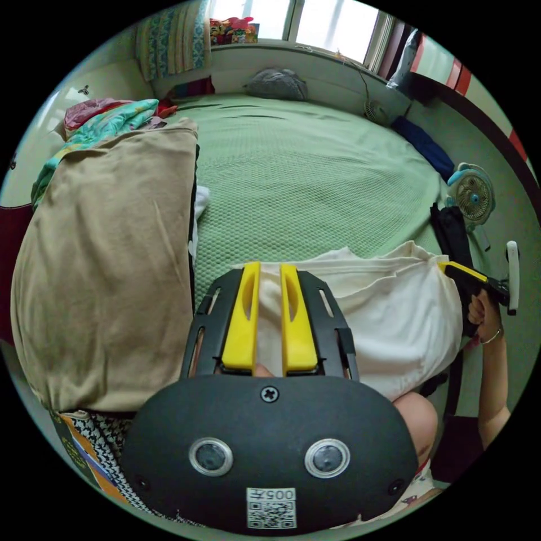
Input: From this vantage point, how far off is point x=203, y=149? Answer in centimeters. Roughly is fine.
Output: 31 centimeters
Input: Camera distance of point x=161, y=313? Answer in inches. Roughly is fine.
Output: 5 inches
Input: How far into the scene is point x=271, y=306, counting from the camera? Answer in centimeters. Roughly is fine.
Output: 20 centimeters
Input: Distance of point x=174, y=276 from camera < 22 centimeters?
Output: yes
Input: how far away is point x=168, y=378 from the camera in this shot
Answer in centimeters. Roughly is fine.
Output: 12 centimeters
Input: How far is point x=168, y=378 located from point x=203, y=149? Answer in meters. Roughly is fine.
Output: 0.48 meters
